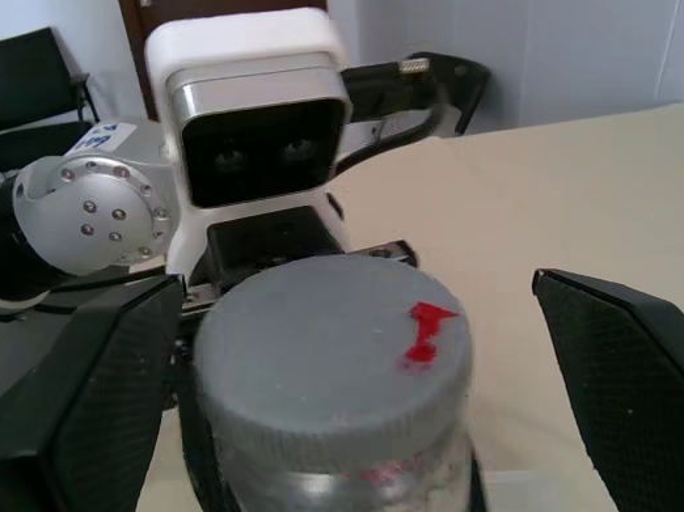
Can you estimate how far pixel x=302, y=310 is from pixel x=80, y=385? [centimetres]
Answer:
3.6 centimetres
Which is nearer in depth, pixel x=4, y=275 or pixel x=644, y=456?
Answer:
Pixel x=644, y=456
How far off is pixel x=644, y=456 from pixel x=75, y=236? [centimetres]
Answer:
21.8 centimetres
Guess how far pixel x=75, y=236 is from the lens. [centimetres]
Answer:
21.9 centimetres
